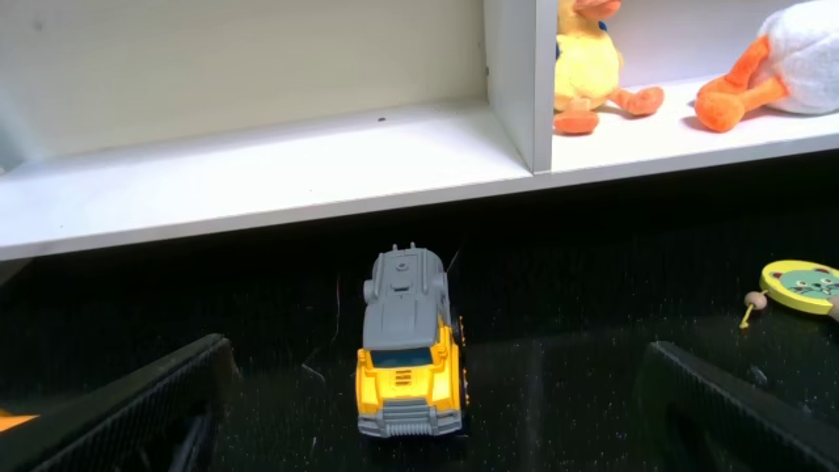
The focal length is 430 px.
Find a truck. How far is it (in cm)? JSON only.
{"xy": [412, 399], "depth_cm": 21.4}
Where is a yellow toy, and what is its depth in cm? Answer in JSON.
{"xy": [800, 283], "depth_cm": 29.4}
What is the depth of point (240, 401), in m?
0.283
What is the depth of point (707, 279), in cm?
32.5
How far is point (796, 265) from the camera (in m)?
0.314
